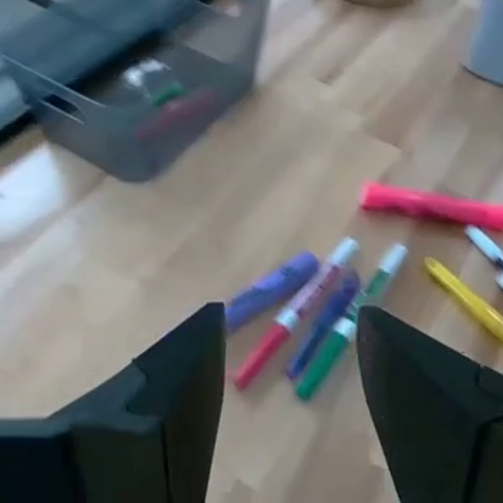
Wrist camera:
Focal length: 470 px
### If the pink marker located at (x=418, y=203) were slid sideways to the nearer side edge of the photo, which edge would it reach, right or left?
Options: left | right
right

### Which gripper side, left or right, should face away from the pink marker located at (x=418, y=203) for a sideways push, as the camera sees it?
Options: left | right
left

